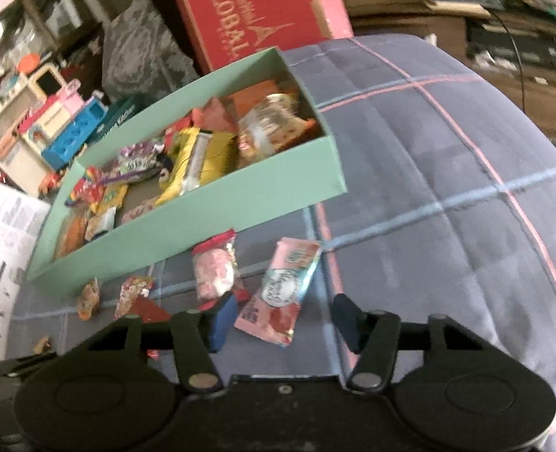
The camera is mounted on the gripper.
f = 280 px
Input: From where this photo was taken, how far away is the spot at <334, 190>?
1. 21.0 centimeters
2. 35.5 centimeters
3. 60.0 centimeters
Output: 1. 21.0 centimeters
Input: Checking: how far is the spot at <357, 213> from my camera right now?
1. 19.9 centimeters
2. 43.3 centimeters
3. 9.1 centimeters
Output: 1. 19.9 centimeters
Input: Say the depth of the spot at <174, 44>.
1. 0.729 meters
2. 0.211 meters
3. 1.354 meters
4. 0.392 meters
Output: 1. 0.729 meters
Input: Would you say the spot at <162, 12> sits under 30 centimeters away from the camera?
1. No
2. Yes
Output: 1. No
